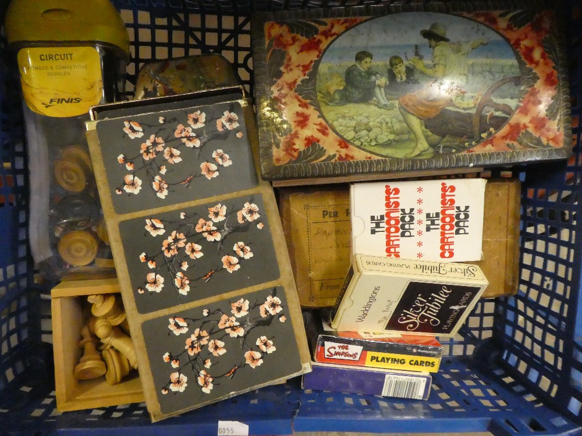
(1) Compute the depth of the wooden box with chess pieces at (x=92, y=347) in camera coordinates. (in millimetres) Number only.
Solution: 310
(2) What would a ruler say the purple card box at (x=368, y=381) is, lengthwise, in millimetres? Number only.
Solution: 91
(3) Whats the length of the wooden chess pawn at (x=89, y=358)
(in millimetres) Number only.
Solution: 40
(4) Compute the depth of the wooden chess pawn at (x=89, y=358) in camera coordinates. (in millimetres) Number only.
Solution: 301
